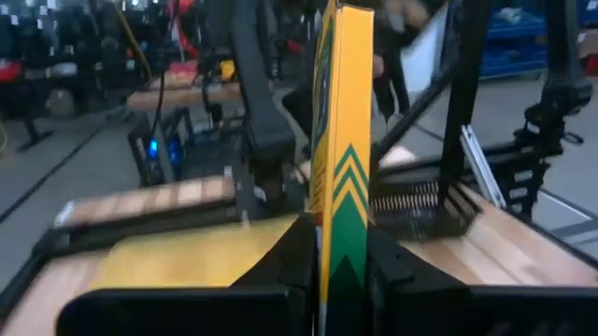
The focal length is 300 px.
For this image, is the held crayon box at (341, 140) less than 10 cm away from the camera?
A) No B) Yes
B
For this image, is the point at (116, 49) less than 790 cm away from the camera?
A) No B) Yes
B
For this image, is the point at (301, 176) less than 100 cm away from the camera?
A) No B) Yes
B
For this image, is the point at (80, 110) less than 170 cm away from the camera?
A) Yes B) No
B
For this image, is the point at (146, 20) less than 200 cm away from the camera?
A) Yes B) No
B
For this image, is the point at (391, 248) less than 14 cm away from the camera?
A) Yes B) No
A
